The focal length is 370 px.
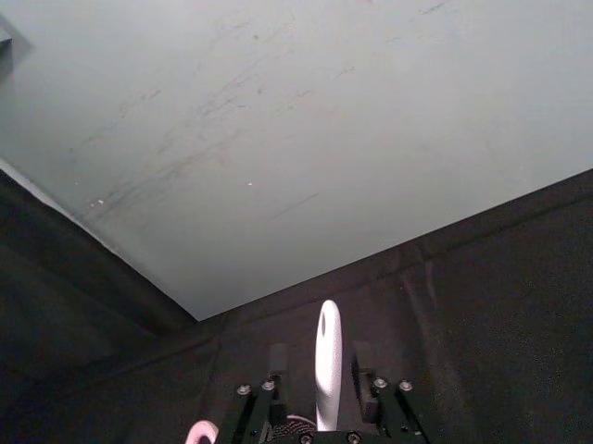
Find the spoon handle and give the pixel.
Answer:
[326,363]

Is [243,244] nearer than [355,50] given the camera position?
No

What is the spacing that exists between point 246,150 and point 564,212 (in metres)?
0.525

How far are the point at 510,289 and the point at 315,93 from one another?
45.2 cm

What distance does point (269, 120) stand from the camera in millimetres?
663

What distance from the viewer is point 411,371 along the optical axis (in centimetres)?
30.0

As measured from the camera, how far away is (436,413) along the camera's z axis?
0.267 metres

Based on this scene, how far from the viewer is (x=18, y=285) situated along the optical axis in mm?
783

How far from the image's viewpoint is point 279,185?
74.5 centimetres

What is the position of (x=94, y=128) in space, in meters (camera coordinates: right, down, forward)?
(-0.394, -0.185, 0.707)

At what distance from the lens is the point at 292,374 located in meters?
0.372

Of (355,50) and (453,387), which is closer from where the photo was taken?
(453,387)

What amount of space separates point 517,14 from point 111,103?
0.685 metres

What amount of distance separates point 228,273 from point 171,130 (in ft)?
1.253

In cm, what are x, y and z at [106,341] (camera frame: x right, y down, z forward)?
(-46.8, 29.4, 89.2)

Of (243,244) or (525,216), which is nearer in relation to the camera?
(525,216)

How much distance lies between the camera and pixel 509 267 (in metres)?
0.312

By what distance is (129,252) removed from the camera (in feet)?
2.974
